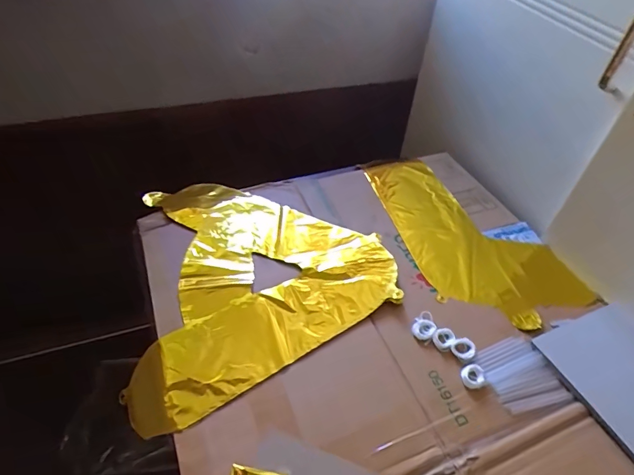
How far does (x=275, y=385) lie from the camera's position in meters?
0.456

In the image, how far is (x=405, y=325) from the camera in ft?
1.699

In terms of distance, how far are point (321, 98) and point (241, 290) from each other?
2.403 feet

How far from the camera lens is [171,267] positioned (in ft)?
2.050

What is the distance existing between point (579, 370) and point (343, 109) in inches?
34.71

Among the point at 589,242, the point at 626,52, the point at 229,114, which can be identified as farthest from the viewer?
the point at 229,114

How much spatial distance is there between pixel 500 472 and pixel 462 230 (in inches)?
13.54

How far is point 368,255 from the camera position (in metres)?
0.581

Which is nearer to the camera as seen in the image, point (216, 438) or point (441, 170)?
point (216, 438)

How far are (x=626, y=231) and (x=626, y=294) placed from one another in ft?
0.293

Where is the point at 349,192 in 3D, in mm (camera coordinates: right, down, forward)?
(55, -77, 703)

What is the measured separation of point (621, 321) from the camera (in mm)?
533

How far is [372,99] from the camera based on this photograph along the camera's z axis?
1.139 meters

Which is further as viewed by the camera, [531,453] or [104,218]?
[104,218]

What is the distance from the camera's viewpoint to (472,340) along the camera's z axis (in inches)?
20.05

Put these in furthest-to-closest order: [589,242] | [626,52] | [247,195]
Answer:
[247,195]
[589,242]
[626,52]

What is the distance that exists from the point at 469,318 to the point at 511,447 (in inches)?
6.08

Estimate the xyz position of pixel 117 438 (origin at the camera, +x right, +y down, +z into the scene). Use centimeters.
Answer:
(-41.0, 41.3, 84.4)

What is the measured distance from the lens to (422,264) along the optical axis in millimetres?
603

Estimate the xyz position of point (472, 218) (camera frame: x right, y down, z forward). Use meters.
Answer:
(0.255, -0.030, 0.671)

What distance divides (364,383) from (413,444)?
3.07 inches

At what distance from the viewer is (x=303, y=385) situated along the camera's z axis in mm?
459

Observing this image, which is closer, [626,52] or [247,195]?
[626,52]
